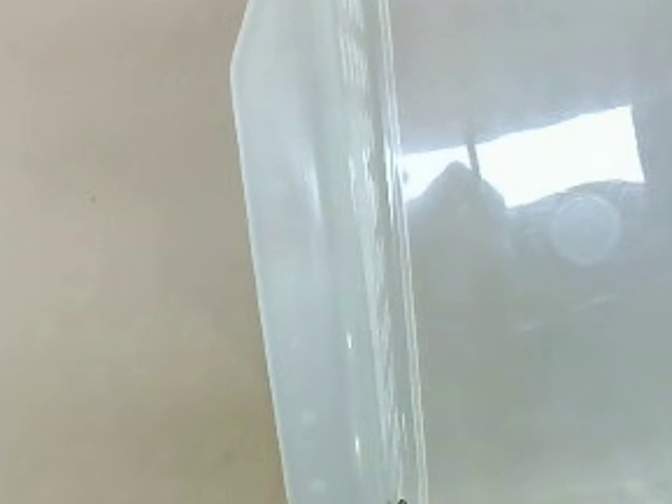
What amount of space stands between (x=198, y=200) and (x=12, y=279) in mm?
59

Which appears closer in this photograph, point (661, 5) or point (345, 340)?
point (345, 340)

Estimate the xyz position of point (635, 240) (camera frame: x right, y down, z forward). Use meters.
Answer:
(0.072, -0.003, 0.194)

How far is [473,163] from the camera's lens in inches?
7.67

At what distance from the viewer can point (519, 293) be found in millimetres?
200

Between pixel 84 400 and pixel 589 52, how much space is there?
0.527 feet

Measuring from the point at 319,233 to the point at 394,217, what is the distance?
90mm

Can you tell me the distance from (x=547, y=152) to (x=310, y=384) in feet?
0.356

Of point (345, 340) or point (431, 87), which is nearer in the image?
point (345, 340)

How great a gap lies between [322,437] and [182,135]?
0.393 ft

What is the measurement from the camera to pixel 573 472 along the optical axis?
207 millimetres

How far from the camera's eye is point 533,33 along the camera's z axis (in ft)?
0.614

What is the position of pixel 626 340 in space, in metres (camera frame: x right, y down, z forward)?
(0.072, 0.021, 0.199)

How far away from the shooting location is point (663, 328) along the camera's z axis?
0.197 m

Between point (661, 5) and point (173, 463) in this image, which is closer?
point (661, 5)

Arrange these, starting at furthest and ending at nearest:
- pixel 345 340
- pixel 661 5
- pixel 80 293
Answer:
pixel 80 293 > pixel 661 5 > pixel 345 340

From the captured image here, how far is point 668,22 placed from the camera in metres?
0.183

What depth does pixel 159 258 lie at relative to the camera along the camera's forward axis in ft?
0.702

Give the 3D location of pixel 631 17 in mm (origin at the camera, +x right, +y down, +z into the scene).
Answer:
(68, -55, 184)

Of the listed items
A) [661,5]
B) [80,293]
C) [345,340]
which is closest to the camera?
[345,340]

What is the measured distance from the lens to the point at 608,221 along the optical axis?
0.194 m

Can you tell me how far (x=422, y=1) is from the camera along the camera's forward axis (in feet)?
0.618

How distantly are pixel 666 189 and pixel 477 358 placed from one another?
0.062 meters
